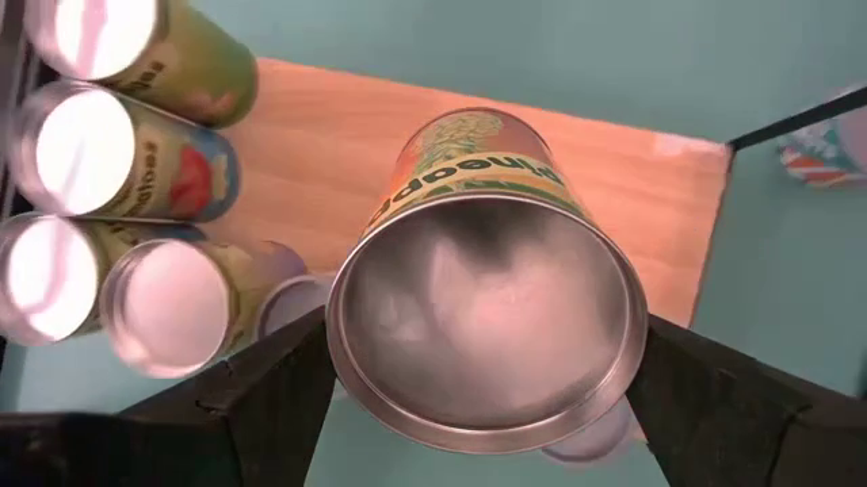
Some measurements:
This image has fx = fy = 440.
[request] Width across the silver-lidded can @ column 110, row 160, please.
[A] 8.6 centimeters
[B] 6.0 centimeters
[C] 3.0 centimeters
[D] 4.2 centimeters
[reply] [B] 6.0 centimeters
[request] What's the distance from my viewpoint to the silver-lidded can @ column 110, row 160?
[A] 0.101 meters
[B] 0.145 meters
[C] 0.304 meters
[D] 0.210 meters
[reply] [D] 0.210 meters
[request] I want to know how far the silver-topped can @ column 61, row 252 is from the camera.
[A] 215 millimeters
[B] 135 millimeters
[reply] [A] 215 millimeters
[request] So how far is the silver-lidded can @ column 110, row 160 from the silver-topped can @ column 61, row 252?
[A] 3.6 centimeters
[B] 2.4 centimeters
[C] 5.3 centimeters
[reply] [C] 5.3 centimeters
